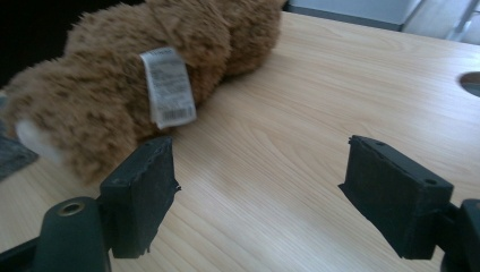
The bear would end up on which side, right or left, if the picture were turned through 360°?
left
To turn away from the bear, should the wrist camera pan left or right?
right
